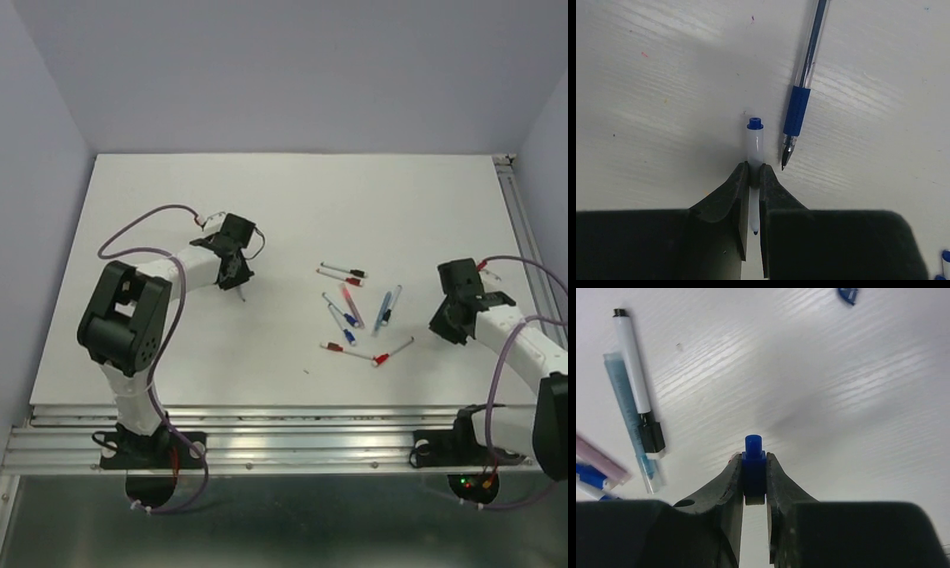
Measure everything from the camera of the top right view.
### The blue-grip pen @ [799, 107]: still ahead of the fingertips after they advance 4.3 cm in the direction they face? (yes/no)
no

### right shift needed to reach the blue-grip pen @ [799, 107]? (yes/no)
yes

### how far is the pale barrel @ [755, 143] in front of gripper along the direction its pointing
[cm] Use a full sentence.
In the pointing direction, the distance still to close between the jaws and the pale barrel @ [755, 143] is 0.7 cm.

